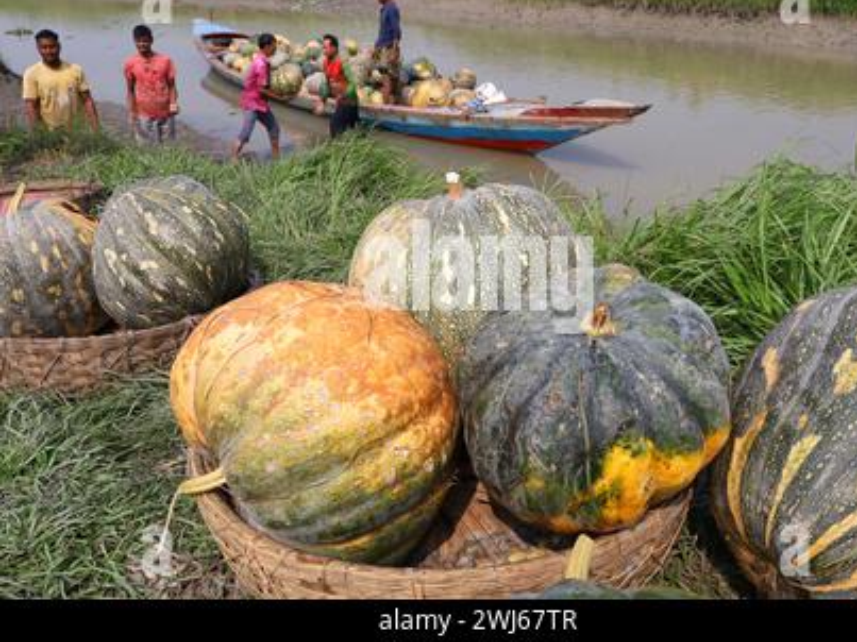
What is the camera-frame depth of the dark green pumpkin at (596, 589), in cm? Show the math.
Edges: (516, 595), (699, 595)
Actual size across the view ≈ 36.9 cm
Size in the image = 699 - 516 = 183 px
Focal length ≈ 820 px
Depth = focal length · actual size / size in the image = 820 · 36.9 / 183 = 165.3 cm
